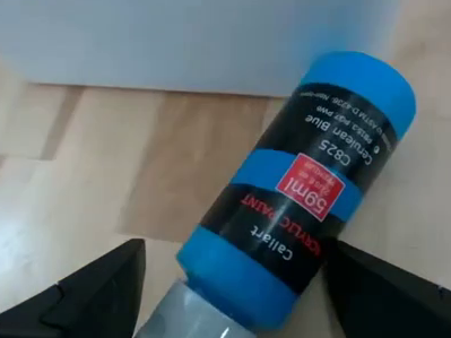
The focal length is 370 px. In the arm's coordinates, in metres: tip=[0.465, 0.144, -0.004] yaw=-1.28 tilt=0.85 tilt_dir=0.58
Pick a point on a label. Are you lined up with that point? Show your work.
Label: pixel (312, 268)
Going straight down, the gripper lands at: (237, 254)
Gap right in the picture ≈ 0.021 m
Gap up in the picture ≈ -0.008 m
Picture right, in the arm's axes = (cos(yaw), sin(yaw)) = (cos(-1.28), sin(-1.28)) = (0.287, -0.958)
Picture up, in the arm's axes = (-sin(yaw), cos(yaw)) = (0.958, 0.287)
Move = gap right · picture right + gap up · picture up = 0.021 · (0.287, -0.958) + (-0.008) · (0.958, 0.287) = (-0.002, -0.022) m
Goal = tip + move = (0.465, 0.144) + (-0.002, -0.022) = (0.463, 0.122) m
Length of the move = √((-0.002)² + (-0.022)²) = 0.022 m
Lined up (within 0.02 m)? 0.022 ≥ 0.02, so no
